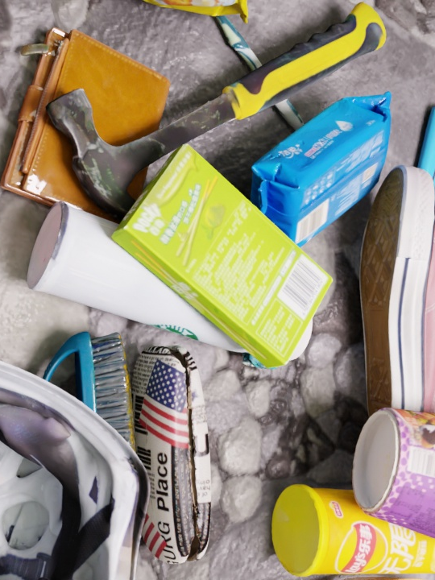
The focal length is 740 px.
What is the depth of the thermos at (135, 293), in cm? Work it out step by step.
Edge pixels: (28, 282), (245, 351)
True size parallel to the image plane ≈ 17.5 cm
Size in the image = √((245 - 28)² + (351 - 282)²) = 228 px
Distance from the camera = focal length · true size / size in the image = 740 · 17.5 / 228 = 56.8 cm
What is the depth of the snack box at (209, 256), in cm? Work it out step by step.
Edge pixels: (137, 199), (307, 343)
True size parallel to the image plane ≈ 16.1 cm
Size in the image = √((307 - 137)² + (343 - 199)²) = 223 px
Distance from the camera = focal length · true size / size in the image = 740 · 16.1 / 223 = 53.4 cm
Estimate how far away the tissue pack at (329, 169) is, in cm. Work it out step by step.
Edge pixels: (252, 202), (391, 95)
True size parallel to the image plane ≈ 14.6 cm
Size in the image = √((391 - 252)² + (202 - 95)²) = 175 px
Distance from the camera = focal length · true size / size in the image = 740 · 14.6 / 175 = 61.7 cm
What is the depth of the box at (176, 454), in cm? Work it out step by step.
Edge pixels: (165, 345), (181, 563)
True size parallel to the image plane ≈ 16.6 cm
Size in the image = √((181 - 165)² + (563 - 345)²) = 219 px
Distance from the camera = focal length · true size / size in the image = 740 · 16.6 / 219 = 56.1 cm
